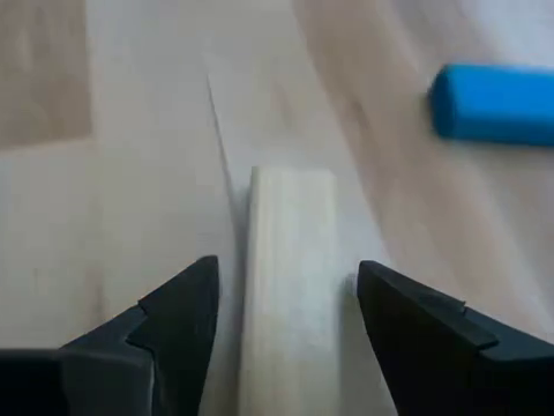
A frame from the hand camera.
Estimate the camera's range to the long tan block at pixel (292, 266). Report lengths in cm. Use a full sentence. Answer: The estimated depth of the long tan block at pixel (292, 266) from the camera is 10.8 cm.
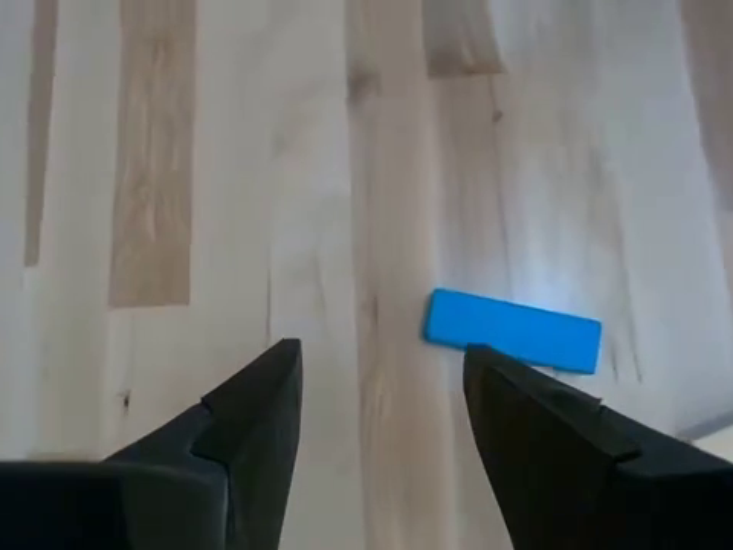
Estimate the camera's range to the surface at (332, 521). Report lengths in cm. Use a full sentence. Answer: The estimated depth of the surface at (332, 521) from the camera is 23.0 cm.
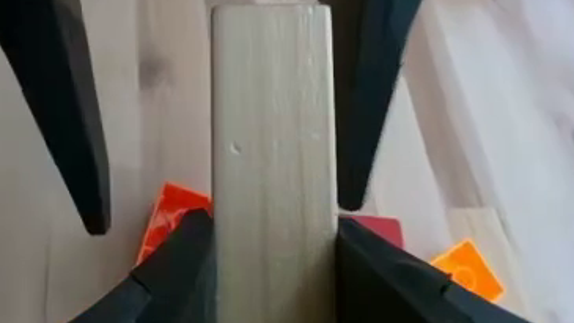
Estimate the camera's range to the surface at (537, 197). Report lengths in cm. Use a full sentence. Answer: The estimated depth of the surface at (537, 197) from the camera is 34.2 cm.
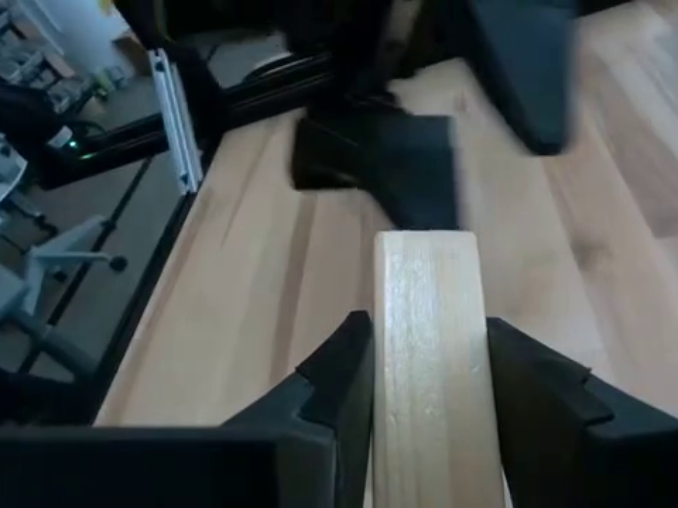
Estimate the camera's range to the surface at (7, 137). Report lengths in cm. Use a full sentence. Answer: The estimated depth of the surface at (7, 137) from the camera is 59.8 cm.
